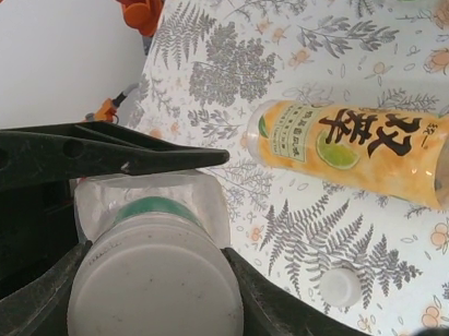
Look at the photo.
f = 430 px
Q1. Is the white cap near 341,288 over 5 centimeters across? Format: JSON
A1. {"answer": false}

Q2. What displacement of the yellow-labelled amber bottle near 421,157, in camera-frame left/right, up/down and forward/back, would make it coincide with the white cap near 341,288? Measure in centimetres. A rough figure will do. Count right and up and forward as positive. Format: JSON
A2. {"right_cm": -1, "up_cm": -10, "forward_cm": 10}

